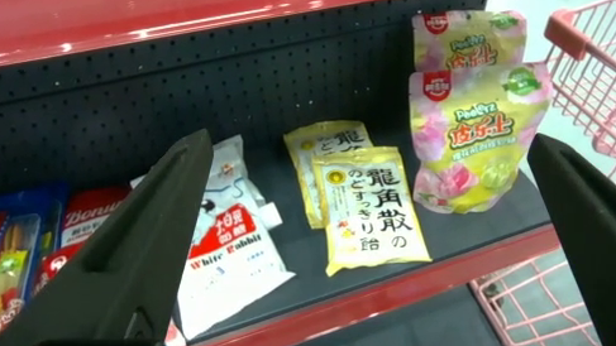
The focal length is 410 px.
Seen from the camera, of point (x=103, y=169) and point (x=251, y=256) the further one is point (x=103, y=169).
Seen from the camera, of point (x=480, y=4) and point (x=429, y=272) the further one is point (x=480, y=4).
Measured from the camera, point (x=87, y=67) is 530 mm away.
